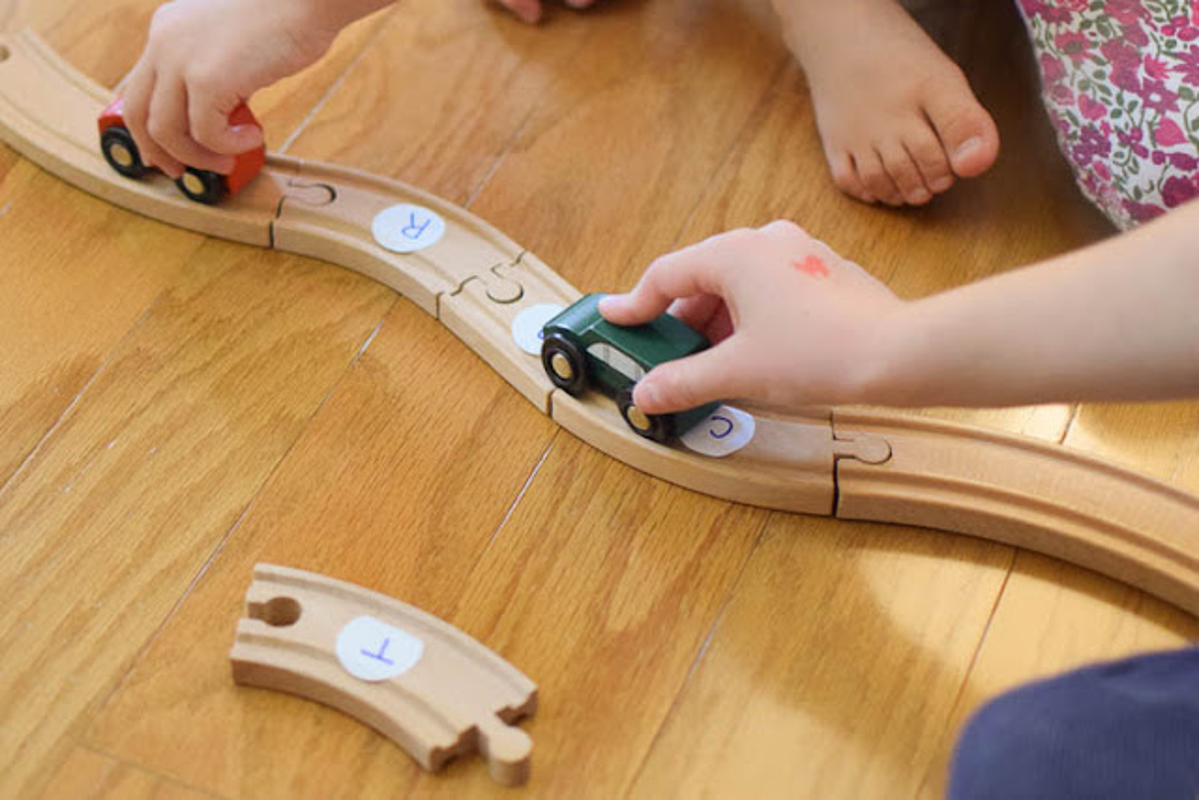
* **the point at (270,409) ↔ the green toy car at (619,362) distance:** 14 cm.
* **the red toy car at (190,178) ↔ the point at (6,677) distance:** 22 cm.
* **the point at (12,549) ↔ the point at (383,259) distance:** 18 cm.
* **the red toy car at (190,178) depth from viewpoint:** 79 cm.
